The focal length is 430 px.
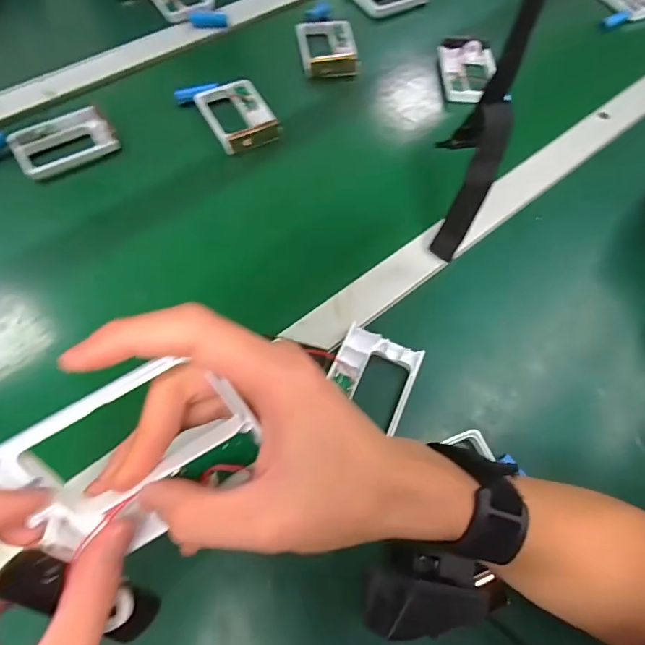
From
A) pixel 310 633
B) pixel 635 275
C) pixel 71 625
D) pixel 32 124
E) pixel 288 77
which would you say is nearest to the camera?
pixel 71 625

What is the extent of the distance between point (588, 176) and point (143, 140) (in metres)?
0.501

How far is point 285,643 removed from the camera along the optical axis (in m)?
0.301

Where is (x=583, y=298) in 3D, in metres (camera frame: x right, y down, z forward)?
(0.262, -0.024, 0.434)

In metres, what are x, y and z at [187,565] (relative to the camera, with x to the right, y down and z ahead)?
(-0.100, 0.180, 0.320)

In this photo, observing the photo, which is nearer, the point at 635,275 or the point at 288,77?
the point at 635,275

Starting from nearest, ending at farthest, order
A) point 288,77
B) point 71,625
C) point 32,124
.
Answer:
point 71,625, point 32,124, point 288,77

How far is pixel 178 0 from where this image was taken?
0.593 m

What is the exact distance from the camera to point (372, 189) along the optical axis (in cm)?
48.5

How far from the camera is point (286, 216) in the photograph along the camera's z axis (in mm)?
502

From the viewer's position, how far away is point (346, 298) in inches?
16.12

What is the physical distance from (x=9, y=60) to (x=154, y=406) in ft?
2.688

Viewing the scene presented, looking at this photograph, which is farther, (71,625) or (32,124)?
(32,124)

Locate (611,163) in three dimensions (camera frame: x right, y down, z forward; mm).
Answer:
(333, -184, 499)

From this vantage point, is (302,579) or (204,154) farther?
(204,154)

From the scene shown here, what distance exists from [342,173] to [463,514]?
39.4cm

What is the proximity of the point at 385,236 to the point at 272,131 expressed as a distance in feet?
0.570

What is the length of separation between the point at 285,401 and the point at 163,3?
0.668m

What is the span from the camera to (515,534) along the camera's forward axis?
0.199 m

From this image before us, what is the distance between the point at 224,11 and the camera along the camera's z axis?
59.4 centimetres

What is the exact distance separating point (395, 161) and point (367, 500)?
404 mm

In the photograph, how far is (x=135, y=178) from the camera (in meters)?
0.480

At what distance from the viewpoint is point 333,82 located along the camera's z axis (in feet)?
1.824
